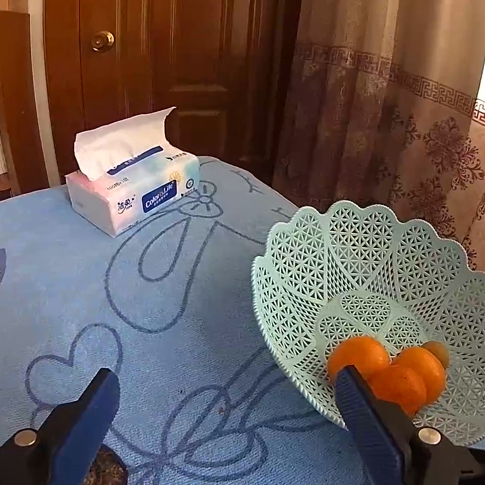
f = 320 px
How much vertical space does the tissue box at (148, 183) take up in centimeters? 5.1 centimeters
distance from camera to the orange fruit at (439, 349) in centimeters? 20.0 centimeters
